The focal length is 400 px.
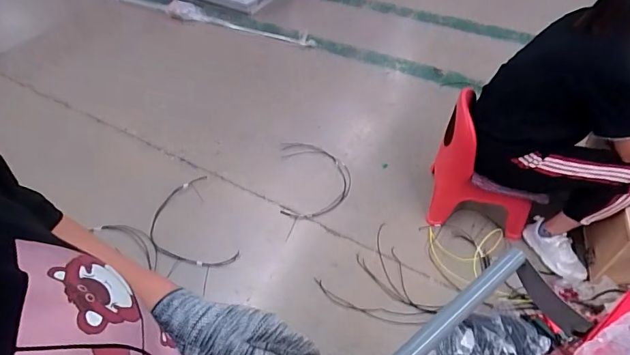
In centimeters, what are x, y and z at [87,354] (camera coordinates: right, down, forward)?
(-11.5, 8.9, 20.4)

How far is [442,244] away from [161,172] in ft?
4.11

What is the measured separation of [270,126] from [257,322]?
1694 millimetres

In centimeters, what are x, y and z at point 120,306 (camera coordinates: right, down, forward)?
(-11.2, 7.5, 23.3)

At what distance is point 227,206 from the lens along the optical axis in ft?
5.54

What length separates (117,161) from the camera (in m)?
1.89

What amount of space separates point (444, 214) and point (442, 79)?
2.870 ft

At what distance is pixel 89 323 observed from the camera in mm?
211

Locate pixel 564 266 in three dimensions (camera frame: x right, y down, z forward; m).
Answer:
(0.853, 0.304, 1.378)

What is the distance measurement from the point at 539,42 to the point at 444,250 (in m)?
0.76

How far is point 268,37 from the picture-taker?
94.77 inches

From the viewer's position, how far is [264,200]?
5.579ft

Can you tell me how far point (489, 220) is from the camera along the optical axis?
1.48 meters

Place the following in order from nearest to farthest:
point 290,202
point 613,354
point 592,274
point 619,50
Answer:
1. point 613,354
2. point 619,50
3. point 592,274
4. point 290,202

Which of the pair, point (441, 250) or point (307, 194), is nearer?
point (441, 250)

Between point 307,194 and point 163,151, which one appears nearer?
point 307,194

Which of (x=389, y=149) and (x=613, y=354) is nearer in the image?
(x=613, y=354)

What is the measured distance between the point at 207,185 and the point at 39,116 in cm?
100.2

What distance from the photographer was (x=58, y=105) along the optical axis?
2085 millimetres

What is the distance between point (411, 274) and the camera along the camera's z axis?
1.45 meters

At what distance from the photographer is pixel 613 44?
3.762ft

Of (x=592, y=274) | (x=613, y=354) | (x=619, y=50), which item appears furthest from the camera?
(x=592, y=274)

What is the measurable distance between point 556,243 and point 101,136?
2030mm
